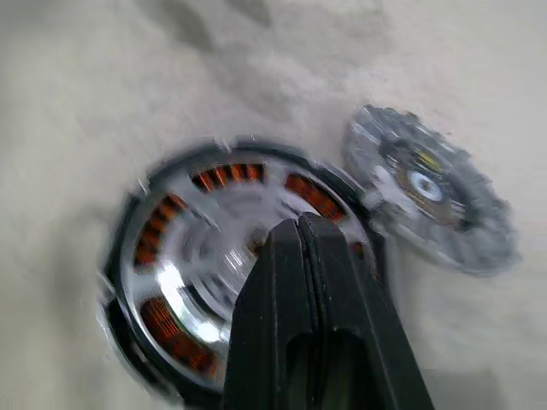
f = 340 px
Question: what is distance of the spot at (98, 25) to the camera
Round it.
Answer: 7 in.

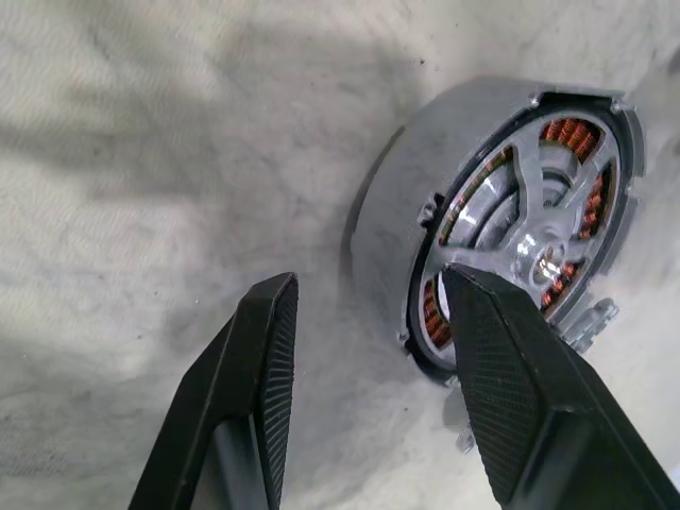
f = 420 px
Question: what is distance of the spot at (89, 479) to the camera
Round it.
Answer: 4 in.

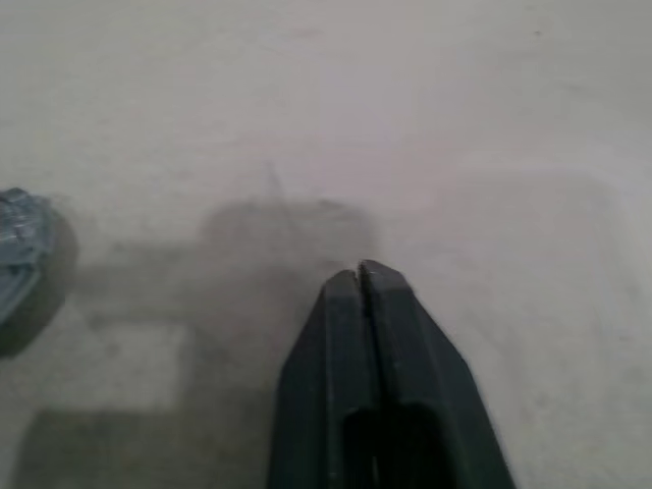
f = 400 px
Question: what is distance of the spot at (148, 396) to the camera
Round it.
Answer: 3 in.

